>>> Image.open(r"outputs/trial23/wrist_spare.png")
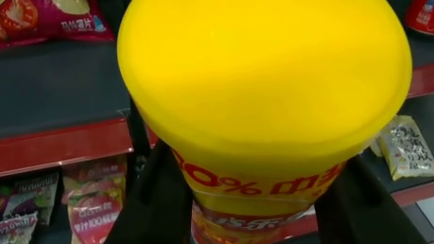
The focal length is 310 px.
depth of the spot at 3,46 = 42.5cm
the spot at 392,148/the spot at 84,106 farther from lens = the spot at 392,148
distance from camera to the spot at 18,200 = 70.0cm
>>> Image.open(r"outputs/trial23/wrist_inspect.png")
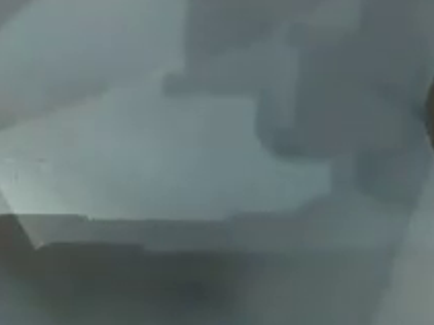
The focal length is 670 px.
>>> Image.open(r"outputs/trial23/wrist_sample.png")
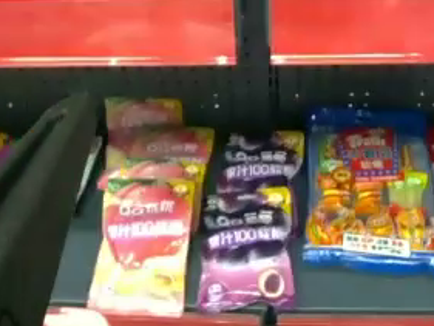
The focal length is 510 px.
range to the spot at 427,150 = 63.1cm
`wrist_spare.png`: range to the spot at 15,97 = 35.3cm
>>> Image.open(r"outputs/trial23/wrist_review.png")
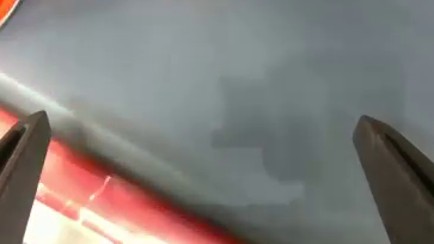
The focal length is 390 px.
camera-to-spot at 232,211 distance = 13.9cm
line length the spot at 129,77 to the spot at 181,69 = 2.0cm
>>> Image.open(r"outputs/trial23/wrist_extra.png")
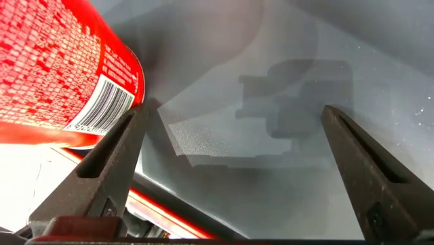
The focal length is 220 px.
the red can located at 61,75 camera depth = 7.0cm
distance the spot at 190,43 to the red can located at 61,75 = 7.1cm
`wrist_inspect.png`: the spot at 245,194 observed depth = 12.9cm
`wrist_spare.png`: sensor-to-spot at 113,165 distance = 75.6cm
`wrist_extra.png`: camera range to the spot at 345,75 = 12.3cm
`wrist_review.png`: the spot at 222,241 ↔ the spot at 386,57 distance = 9.4cm
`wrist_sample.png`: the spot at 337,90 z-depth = 67.4cm
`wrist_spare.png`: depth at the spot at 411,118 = 84.0cm
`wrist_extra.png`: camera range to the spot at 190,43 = 12.4cm
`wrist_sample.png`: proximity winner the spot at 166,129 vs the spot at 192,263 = the spot at 192,263
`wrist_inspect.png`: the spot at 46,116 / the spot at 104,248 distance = 2.7cm
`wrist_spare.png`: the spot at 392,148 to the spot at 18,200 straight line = 91.1cm
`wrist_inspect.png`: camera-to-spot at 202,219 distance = 12.9cm
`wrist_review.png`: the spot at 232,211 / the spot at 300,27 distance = 7.6cm
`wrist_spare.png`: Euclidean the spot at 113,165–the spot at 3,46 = 39.4cm
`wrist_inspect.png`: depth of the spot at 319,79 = 12.9cm
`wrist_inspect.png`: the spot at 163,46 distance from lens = 12.5cm
